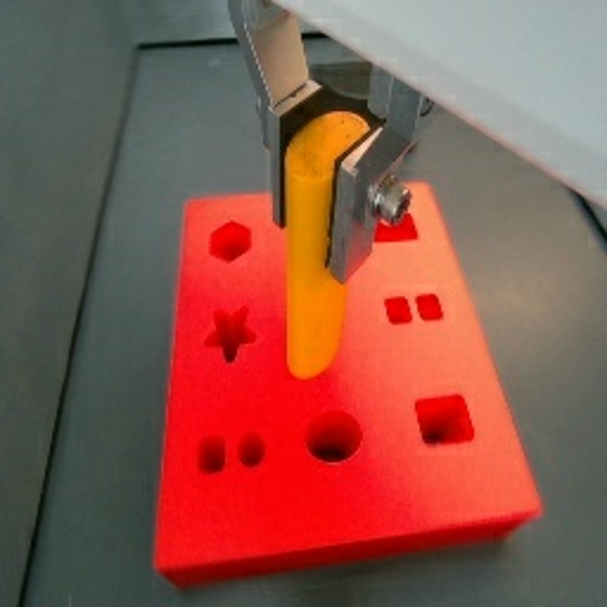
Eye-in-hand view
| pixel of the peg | (316, 262) |
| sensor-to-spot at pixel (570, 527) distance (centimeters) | 26.5 |
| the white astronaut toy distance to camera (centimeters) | No white astronaut toy visible |
